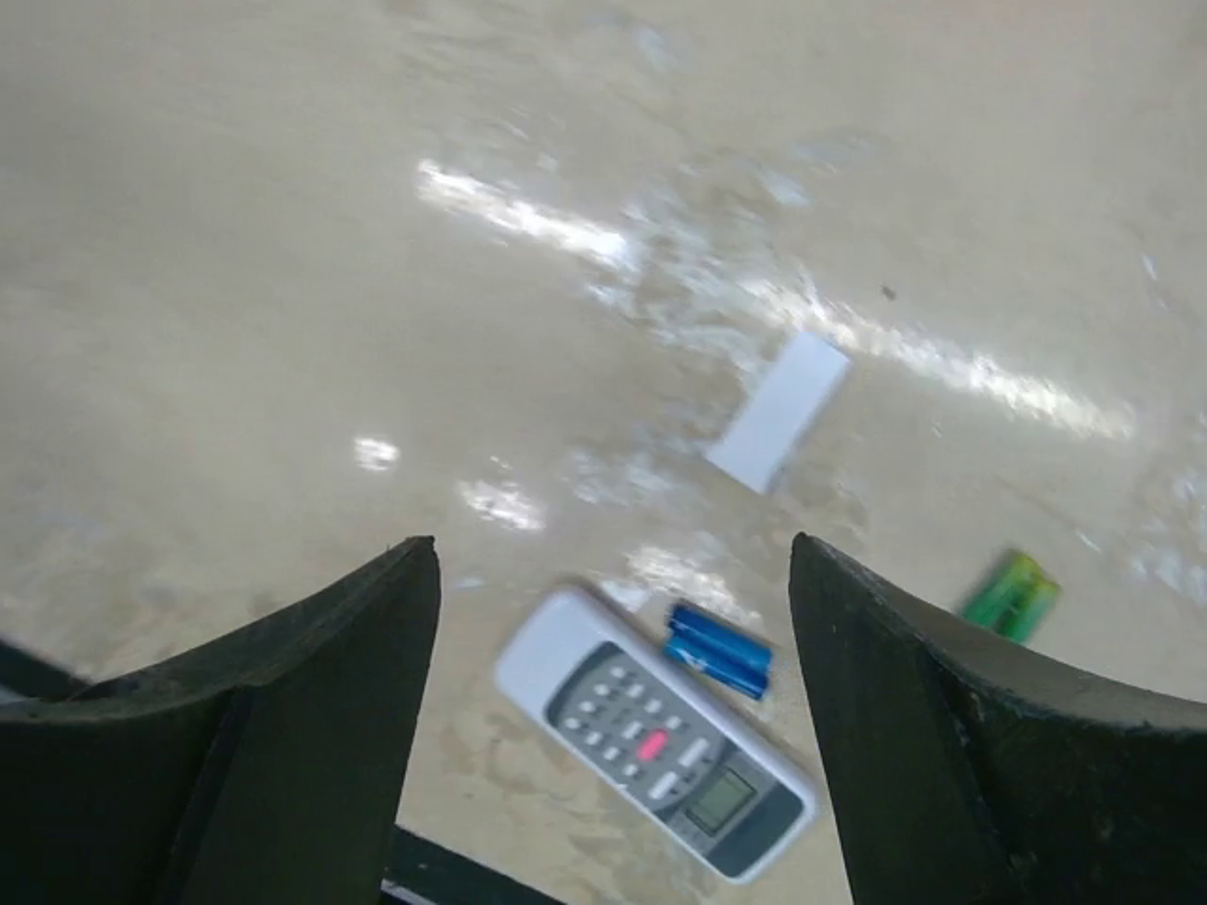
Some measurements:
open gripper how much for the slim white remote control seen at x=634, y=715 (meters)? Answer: About 0.053 meters.
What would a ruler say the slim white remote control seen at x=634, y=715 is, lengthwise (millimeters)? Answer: About 133 millimeters.
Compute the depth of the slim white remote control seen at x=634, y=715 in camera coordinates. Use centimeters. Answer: About 28.9 centimeters.
